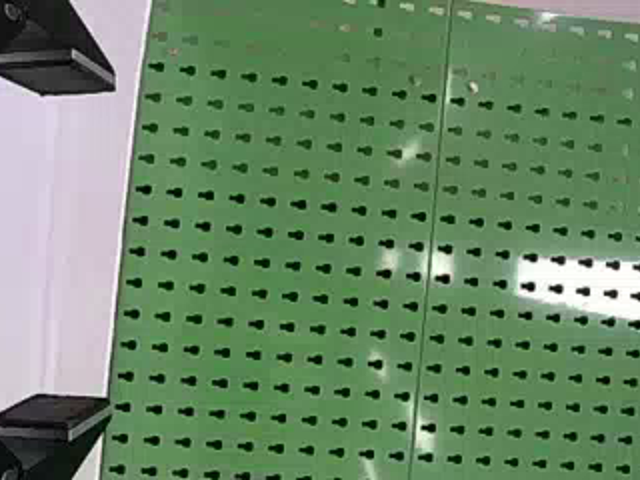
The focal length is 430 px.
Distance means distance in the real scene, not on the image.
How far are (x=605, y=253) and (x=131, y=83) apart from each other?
0.83 metres

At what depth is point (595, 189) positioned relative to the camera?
73.3 cm

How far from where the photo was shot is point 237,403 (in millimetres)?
690

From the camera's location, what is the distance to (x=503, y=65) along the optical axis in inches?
28.64

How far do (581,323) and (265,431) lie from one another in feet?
1.84

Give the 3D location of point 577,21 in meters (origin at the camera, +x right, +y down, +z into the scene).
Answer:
(0.442, -0.377, 0.742)

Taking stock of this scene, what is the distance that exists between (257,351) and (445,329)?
1.018ft

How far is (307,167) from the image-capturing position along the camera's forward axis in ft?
2.30

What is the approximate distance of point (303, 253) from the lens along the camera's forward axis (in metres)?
0.70

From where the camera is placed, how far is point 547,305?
0.72 m

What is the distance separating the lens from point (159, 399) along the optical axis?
682 mm

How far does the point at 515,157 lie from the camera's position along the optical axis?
28.52 inches

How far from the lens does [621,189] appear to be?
73.6 centimetres

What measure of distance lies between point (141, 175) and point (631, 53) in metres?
0.85

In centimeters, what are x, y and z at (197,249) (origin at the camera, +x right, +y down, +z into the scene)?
(-19.6, 1.4, 68.7)

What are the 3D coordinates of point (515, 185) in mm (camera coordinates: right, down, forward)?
(327, -92, 724)

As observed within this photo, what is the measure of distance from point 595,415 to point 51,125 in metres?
1.00

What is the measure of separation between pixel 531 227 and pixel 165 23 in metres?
0.69
